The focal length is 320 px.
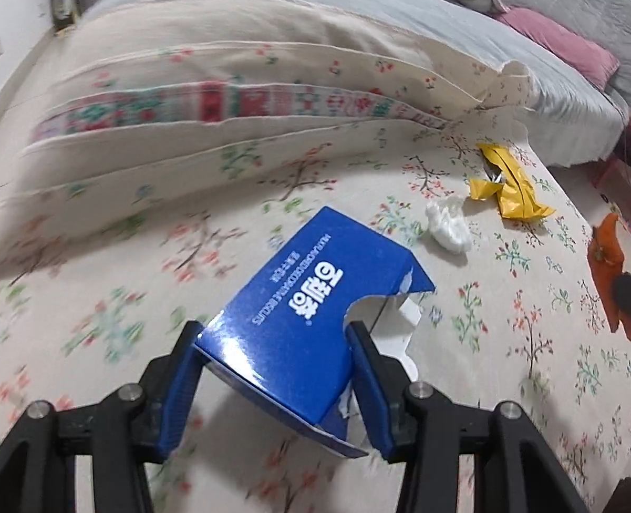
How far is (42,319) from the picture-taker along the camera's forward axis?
0.456ft

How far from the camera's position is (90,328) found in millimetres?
146

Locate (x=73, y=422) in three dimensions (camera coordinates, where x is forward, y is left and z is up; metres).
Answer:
(0.058, 0.061, -0.044)

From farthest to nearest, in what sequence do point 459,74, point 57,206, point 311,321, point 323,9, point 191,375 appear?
point 459,74
point 323,9
point 57,206
point 311,321
point 191,375

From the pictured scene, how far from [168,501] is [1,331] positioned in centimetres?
14.5

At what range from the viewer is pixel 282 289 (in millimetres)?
117

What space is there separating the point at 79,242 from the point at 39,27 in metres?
2.181

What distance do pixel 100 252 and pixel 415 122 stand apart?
28.0cm

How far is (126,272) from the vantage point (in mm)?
170

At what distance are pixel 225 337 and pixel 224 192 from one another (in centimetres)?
13.8

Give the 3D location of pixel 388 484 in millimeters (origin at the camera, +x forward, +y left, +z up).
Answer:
(133, -41, -116)

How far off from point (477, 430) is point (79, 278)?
0.689 feet

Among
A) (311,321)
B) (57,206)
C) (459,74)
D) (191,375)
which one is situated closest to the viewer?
(191,375)

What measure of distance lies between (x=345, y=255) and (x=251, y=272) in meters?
0.075

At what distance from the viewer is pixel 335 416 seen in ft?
0.318

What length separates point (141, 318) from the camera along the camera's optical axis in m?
0.158

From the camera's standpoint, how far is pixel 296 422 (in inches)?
3.72

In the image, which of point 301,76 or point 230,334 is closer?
point 230,334

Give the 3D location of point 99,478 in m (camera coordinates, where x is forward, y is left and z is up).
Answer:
(0.041, 0.040, -0.044)

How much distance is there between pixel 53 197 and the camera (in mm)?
139

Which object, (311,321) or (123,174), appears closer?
(311,321)

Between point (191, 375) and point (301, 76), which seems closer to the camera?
point (191, 375)

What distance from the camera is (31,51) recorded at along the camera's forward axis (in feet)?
3.106
